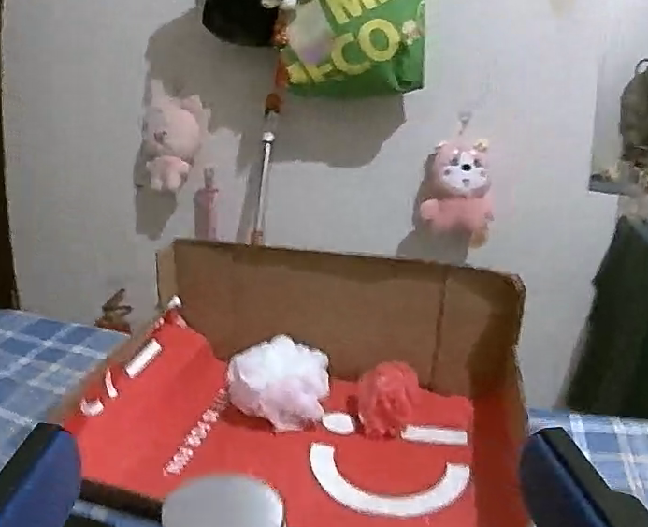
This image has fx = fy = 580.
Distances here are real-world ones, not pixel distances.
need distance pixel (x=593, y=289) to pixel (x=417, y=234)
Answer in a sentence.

They're about 0.50 metres apart.

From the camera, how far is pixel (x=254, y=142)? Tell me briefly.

1.49 metres.

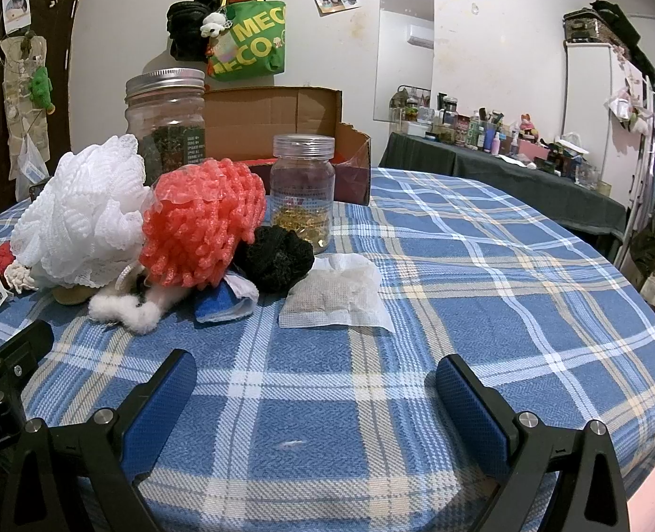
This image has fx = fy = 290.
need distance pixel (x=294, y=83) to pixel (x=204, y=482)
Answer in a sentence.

They're about 1.46 metres apart.

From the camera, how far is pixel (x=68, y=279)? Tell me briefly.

0.10 metres.

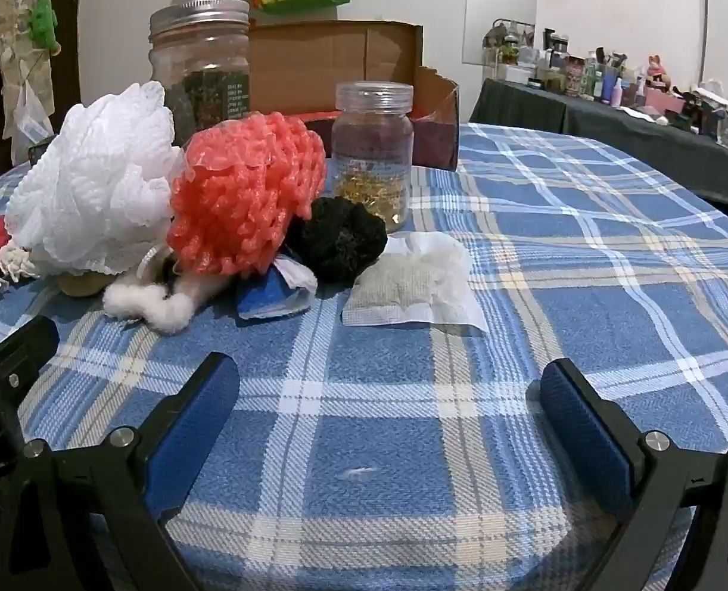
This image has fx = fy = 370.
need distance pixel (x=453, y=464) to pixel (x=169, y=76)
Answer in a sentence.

They're about 0.20 metres apart.

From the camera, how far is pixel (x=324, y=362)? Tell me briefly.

0.12 metres.

